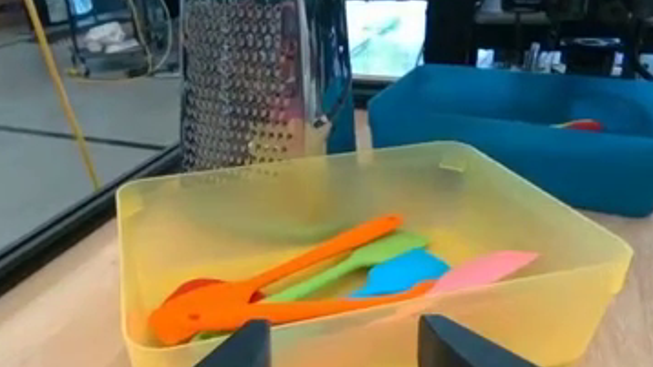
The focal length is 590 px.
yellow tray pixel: (498, 320)
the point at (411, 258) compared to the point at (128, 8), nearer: The point at (411, 258)
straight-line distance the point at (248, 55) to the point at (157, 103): 3339 millimeters
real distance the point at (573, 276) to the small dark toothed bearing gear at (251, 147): Small dark toothed bearing gear not found
